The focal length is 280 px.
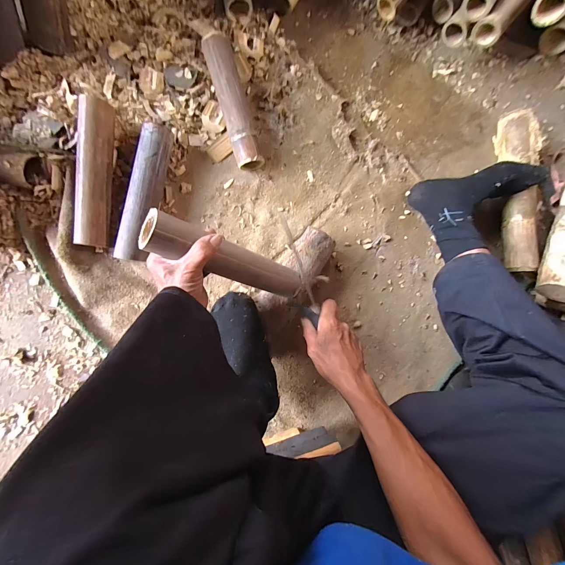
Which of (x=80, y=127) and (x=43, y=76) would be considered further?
(x=43, y=76)

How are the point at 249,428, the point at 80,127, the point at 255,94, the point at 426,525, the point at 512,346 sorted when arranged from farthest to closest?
the point at 255,94, the point at 80,127, the point at 512,346, the point at 426,525, the point at 249,428

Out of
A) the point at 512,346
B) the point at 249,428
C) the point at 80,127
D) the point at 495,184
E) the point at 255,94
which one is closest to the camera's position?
the point at 249,428

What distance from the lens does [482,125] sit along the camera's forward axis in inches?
25.69

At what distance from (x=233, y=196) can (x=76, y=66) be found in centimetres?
40.1

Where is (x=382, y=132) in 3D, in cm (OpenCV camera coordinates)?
(23.1, -34.7, 63.5)

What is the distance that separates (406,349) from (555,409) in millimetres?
280

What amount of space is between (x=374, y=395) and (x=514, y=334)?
22.5 centimetres

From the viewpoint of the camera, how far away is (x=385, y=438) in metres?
0.356

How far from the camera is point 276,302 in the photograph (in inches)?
20.70

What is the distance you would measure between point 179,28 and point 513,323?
839 mm

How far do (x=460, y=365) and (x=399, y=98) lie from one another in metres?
0.618

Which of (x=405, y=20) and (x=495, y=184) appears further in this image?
(x=405, y=20)

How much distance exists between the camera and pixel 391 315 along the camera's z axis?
0.610m

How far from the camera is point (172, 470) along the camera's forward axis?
0.140 m

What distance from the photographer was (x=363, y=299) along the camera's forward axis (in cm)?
60.7

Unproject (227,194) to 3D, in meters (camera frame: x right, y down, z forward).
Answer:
(-0.119, -0.190, 0.594)

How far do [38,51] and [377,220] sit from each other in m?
0.768

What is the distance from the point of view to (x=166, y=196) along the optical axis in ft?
1.895

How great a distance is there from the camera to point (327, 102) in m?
0.611

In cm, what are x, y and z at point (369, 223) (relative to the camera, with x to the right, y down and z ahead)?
(19.4, -13.1, 61.4)

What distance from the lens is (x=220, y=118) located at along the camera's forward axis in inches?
23.02

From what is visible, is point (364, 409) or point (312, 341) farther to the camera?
point (312, 341)
